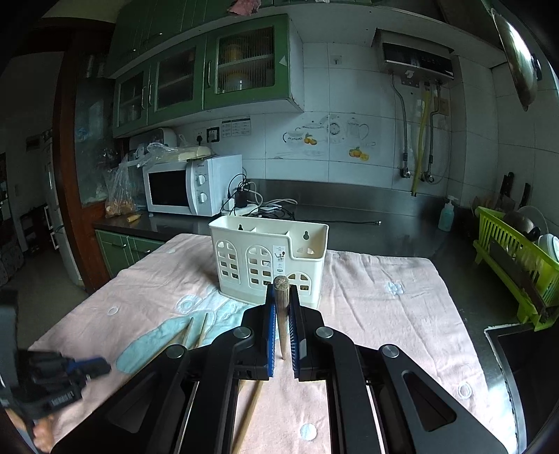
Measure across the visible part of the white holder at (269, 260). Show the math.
Real span: about 19.0 cm
Edges: (213, 253), (323, 269)
Apparent span = sqrt((323 - 213)^2 + (269 - 253)^2) = 111 px
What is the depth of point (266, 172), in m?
1.106
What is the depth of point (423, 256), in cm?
56.2
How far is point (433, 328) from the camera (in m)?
0.284
